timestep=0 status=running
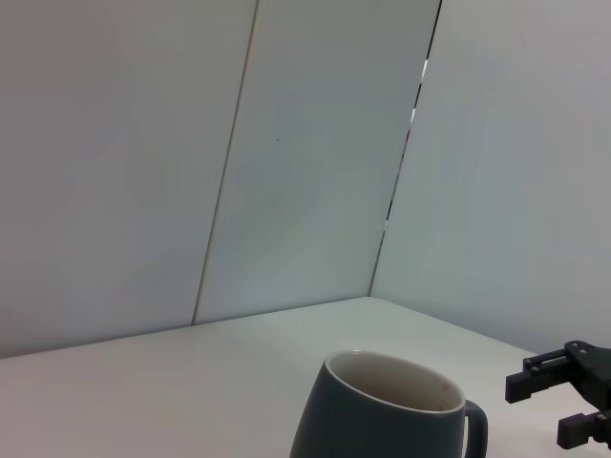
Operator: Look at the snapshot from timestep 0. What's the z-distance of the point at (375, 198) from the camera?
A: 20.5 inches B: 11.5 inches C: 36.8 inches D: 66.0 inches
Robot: C
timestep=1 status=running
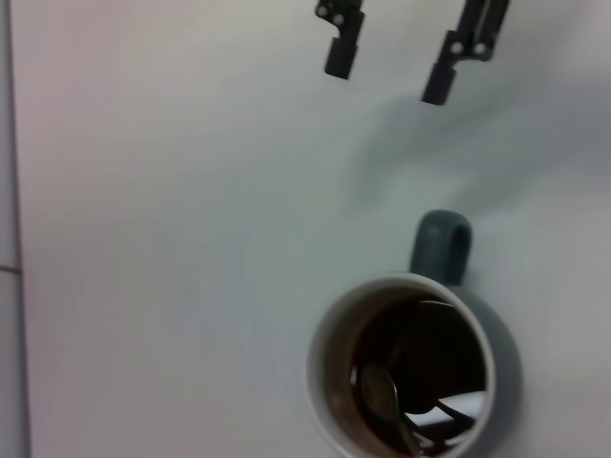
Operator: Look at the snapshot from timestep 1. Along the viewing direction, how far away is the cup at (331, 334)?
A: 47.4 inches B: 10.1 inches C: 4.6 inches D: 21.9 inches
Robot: B
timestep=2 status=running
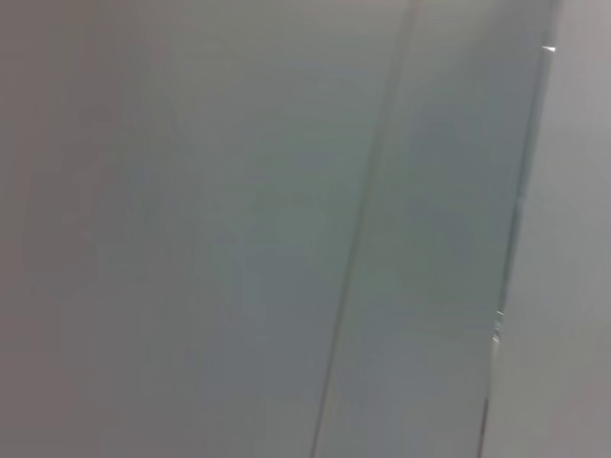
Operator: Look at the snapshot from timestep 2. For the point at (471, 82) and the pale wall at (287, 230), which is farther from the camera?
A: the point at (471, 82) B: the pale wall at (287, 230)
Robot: A
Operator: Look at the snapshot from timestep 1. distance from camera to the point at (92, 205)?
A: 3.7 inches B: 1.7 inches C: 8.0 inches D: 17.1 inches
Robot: D
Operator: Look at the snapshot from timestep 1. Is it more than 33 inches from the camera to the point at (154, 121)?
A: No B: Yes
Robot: A
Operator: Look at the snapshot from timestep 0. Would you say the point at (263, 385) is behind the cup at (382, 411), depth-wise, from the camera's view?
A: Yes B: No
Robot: A
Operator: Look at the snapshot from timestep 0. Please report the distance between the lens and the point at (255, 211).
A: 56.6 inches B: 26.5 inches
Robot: B
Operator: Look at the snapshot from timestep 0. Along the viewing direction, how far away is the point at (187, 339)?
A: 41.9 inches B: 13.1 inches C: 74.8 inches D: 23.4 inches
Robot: D
